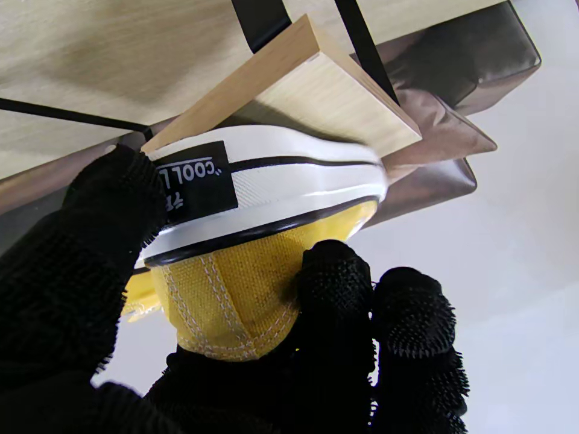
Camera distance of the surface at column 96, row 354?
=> 5.6cm
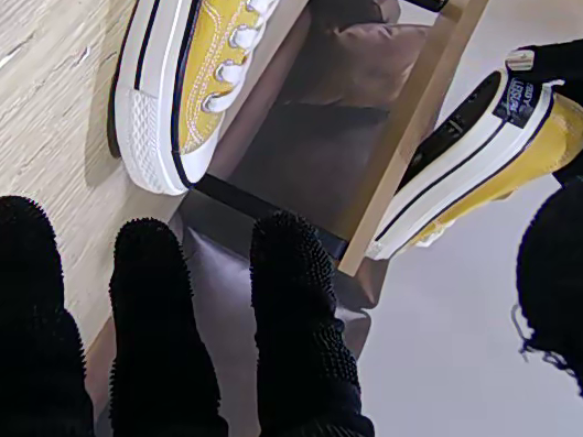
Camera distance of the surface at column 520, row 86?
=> 40.2cm
